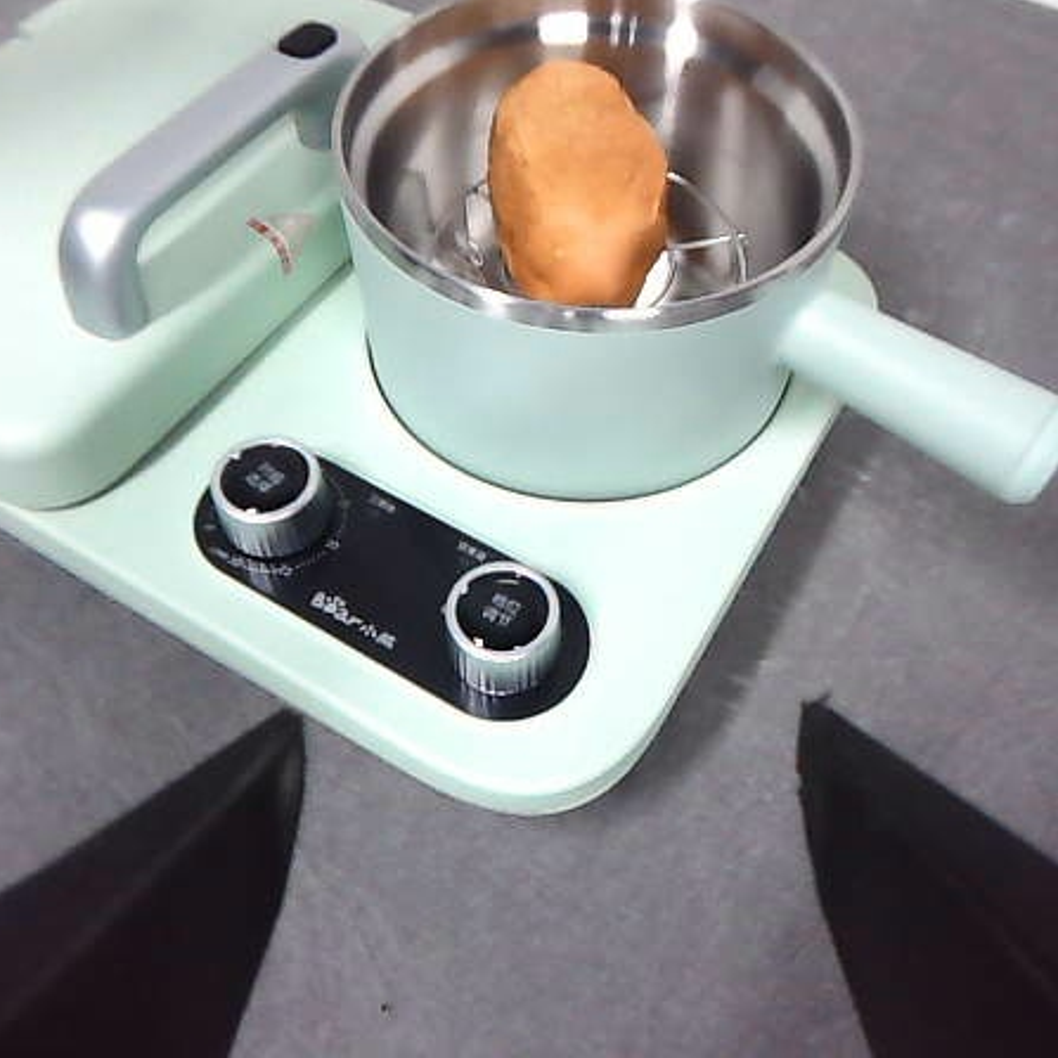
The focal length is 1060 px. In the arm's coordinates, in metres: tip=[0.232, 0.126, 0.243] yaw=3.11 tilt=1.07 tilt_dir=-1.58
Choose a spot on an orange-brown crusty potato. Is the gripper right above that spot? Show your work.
Orange-brown crusty potato: pixel (578, 181)
Going straight down, the gripper lands: below the picture
Offset right in the picture: about 0.004 m
Offset up in the picture: about 0.209 m
Picture right, in the arm's axes = (cos(yaw), sin(yaw)) = (cos(3.11), sin(3.11)) = (-1.000, 0.032)
Picture up, in the arm's axes = (-sin(yaw), cos(yaw)) = (-0.032, -1.000)
Move = offset right * picture right + offset up * picture up = 0.004 * (-1.000, 0.032) + 0.209 * (-0.032, -1.000) = (-0.011, -0.209) m
Target = tip + move = (0.232, 0.126) + (-0.011, -0.209) = (0.221, -0.083) m
Distance to move = sqrt((-0.011)^2 + (-0.209)^2) = 0.209 m
Lined up (within 0.02 m)? 0.209 >= 0.02, so no
